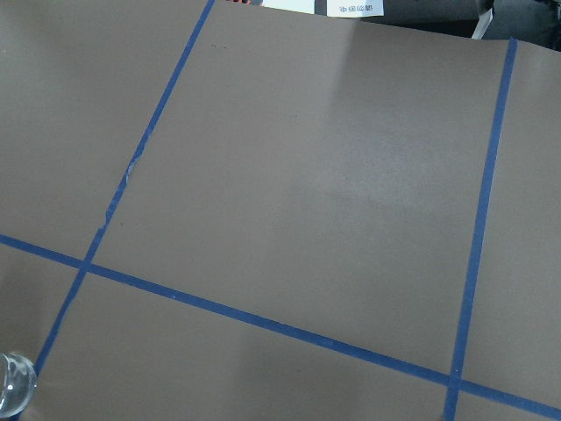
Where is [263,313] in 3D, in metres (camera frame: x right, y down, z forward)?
(-0.019, 0.108, 0.417)

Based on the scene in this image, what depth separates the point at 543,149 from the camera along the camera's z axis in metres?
0.45

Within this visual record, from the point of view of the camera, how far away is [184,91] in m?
0.53

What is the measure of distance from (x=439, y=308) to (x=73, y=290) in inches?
15.32

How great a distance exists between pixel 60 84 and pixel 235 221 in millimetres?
324

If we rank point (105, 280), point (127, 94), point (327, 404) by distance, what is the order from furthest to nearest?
point (127, 94), point (105, 280), point (327, 404)

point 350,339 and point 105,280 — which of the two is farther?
point 105,280

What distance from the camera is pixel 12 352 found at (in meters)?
0.43

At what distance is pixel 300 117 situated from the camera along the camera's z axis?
49.4cm

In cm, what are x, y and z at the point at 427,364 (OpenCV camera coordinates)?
(13.9, 14.8, 38.6)

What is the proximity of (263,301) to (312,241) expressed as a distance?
0.268ft

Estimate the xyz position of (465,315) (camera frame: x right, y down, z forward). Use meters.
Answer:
(0.180, 0.104, 0.397)

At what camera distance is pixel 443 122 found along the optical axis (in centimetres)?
47.1

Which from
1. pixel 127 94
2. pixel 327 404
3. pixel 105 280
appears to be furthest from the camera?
pixel 127 94

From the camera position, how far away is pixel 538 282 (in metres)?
0.40

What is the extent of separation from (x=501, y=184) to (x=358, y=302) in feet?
0.67

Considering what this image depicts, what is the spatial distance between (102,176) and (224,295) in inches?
8.45

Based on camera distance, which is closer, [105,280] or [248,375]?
[248,375]

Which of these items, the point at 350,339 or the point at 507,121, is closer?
the point at 350,339

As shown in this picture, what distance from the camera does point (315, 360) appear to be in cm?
39.7

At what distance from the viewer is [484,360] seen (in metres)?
0.38

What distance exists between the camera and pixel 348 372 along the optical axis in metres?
0.39

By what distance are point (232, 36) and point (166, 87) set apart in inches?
4.46
